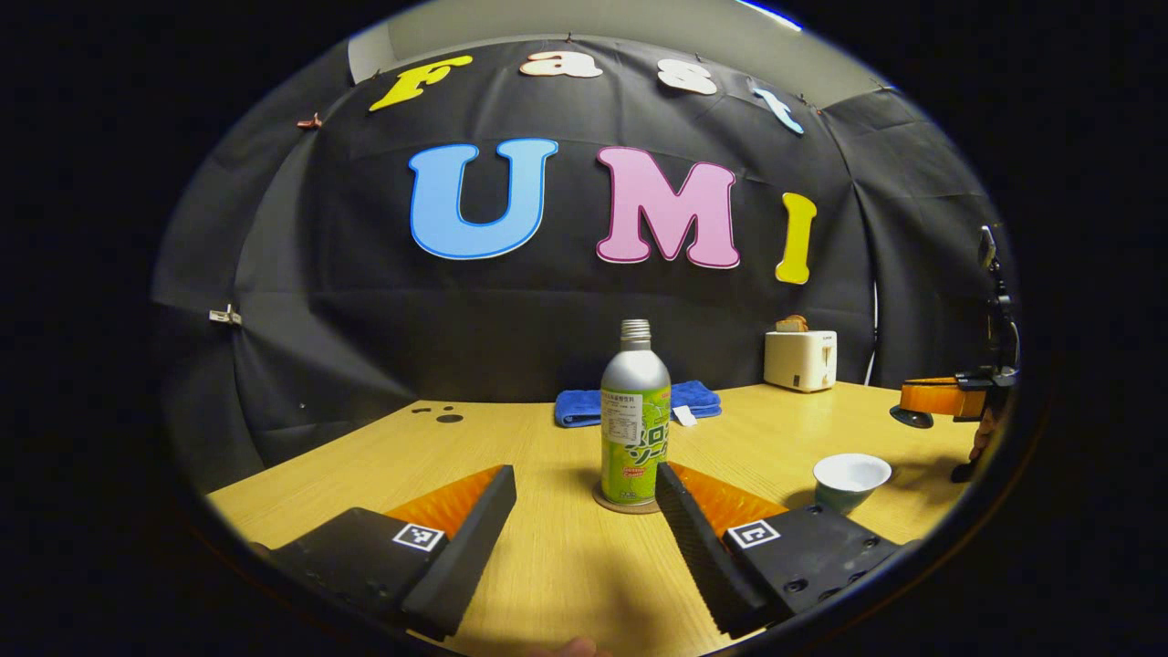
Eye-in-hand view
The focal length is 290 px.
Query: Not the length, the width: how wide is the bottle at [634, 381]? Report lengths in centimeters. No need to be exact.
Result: Roughly 6 cm.
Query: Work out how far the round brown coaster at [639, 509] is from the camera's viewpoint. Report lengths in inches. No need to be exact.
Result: Roughly 9 in.
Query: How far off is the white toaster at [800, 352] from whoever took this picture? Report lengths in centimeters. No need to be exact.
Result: Roughly 57 cm.
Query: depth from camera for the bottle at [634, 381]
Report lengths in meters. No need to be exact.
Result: Roughly 0.23 m.
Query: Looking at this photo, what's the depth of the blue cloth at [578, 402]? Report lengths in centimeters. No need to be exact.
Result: Roughly 55 cm.
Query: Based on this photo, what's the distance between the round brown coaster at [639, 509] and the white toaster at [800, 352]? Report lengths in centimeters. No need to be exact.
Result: Roughly 61 cm.
